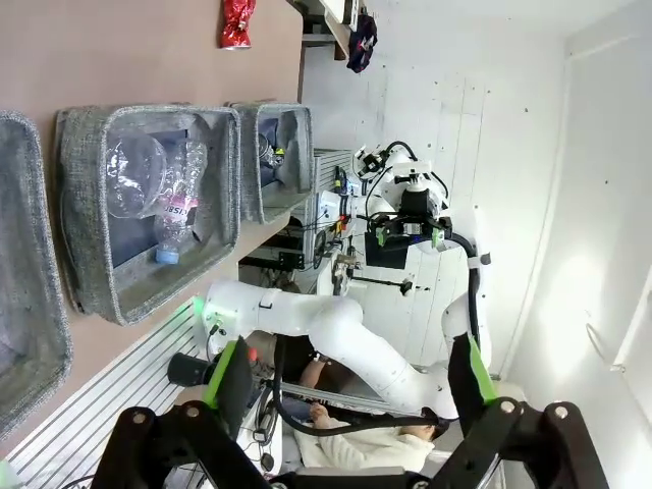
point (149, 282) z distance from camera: 45.0 centimeters
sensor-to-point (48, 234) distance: 21.9 centimeters
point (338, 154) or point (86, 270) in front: point (86, 270)
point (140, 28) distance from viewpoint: 35.3 centimeters
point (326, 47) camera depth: 326.7 centimeters
